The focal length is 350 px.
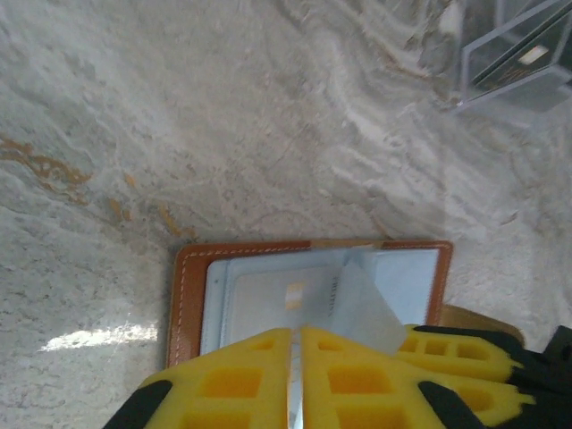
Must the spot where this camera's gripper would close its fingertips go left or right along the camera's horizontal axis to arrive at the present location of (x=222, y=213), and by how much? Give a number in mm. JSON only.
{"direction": "left", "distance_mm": 26}

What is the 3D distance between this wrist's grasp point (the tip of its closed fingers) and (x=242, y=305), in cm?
4.5

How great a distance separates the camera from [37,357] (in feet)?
0.335

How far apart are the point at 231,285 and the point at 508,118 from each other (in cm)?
21.1

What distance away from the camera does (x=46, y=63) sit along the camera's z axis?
0.091 m

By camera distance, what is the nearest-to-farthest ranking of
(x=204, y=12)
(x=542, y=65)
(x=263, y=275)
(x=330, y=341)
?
(x=330, y=341) < (x=204, y=12) < (x=263, y=275) < (x=542, y=65)

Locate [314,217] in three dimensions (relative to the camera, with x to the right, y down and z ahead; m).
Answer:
(0.010, 0.001, 0.151)

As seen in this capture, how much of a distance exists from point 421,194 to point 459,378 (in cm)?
10.1

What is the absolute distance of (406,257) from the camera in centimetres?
18.5

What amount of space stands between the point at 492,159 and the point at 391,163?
0.323 feet

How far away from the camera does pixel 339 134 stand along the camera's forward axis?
0.492ft

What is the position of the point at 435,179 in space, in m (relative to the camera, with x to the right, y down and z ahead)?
(0.081, -0.020, 0.195)

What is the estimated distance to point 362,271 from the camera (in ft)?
0.526

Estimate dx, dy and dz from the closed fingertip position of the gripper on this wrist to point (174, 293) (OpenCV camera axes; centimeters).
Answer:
(-4.1, -0.8, 2.6)

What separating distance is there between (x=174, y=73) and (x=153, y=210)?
0.044 meters

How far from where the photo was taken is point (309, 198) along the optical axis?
148mm

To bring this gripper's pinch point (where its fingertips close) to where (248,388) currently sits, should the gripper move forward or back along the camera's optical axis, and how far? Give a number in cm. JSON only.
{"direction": "back", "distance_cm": 2.4}

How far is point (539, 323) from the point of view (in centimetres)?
33.0

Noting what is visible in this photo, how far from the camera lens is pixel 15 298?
9.6 centimetres

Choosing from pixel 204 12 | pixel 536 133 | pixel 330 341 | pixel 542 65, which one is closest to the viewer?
pixel 330 341

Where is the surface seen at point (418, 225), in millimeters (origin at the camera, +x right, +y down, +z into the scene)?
(71, 6, 194)

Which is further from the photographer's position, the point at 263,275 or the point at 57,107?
the point at 263,275

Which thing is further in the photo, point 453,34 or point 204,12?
point 453,34

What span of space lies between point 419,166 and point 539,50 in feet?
0.243

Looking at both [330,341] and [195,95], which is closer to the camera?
[330,341]

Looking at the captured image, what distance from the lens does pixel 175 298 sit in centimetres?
11.9

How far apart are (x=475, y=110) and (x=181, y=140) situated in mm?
174
